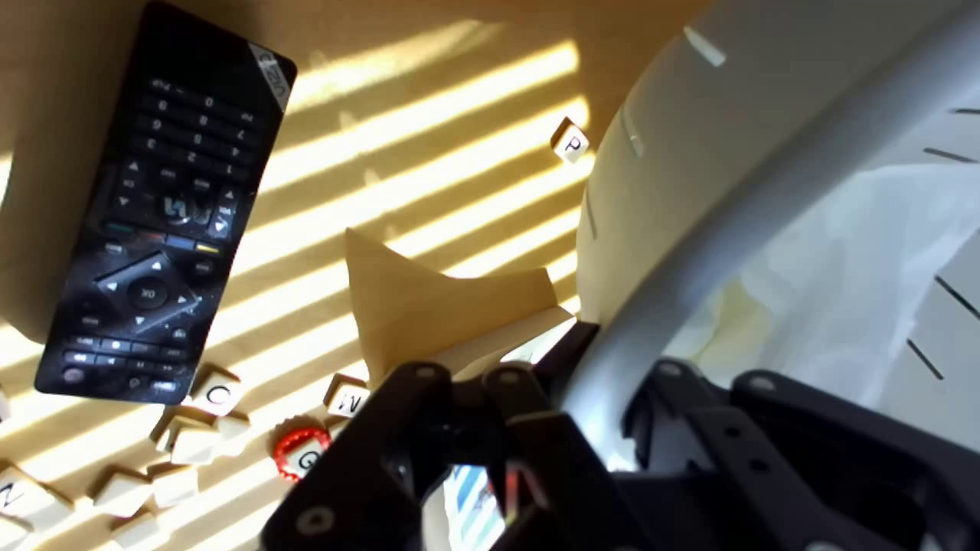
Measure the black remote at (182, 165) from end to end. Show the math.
Physical span ~ 15.9 cm
Edges: (114, 398), (223, 30)
Apparent span = sqrt((223 - 114)**2 + (398 - 30)**2) = 384 px
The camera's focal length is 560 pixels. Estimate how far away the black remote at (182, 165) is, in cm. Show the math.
Depth = focal length * physical span / apparent span = 560 * 15.9 / 384 = 23.2 cm
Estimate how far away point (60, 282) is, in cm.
23.4
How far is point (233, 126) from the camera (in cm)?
23.0
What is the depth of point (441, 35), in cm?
28.1
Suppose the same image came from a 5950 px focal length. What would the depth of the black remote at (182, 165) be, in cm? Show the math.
Depth = focal length * physical span / apparent span = 5950 * 15.9 / 384 = 246.4 cm
